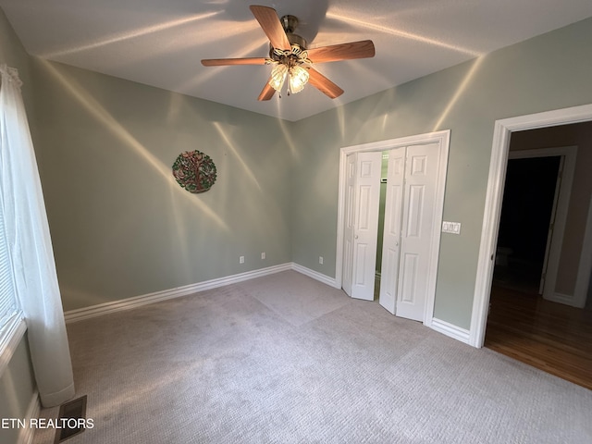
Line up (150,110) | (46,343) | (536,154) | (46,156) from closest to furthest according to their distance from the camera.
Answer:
(46,343), (46,156), (150,110), (536,154)

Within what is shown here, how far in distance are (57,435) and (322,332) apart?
2.01 metres

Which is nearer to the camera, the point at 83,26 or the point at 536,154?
the point at 83,26

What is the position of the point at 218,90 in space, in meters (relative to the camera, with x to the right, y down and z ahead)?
(-0.96, -1.63, 2.92)

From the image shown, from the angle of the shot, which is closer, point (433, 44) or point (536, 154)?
point (433, 44)

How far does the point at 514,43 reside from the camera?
6.40 ft

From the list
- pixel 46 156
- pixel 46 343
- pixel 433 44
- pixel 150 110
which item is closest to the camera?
pixel 46 343

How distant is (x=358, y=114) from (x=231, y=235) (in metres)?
2.55

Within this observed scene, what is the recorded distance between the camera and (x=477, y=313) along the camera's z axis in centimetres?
226

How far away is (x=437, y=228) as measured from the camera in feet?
8.22

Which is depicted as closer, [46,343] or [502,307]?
[46,343]

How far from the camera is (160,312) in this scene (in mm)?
2848

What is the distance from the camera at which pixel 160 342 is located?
228cm

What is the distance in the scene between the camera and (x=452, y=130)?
7.75 ft

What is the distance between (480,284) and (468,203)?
783mm

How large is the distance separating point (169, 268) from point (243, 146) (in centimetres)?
208

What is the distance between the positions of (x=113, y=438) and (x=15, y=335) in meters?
0.82

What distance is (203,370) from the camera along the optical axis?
6.38 feet

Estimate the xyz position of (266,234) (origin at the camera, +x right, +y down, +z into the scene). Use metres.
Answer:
(-0.51, 0.22, 4.12)

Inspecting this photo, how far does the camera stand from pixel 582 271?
10.2ft

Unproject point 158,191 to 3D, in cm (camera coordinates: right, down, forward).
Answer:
(-176, -39, 302)

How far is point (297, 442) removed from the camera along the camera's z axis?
1.39 m

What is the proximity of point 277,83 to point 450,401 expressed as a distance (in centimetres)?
264
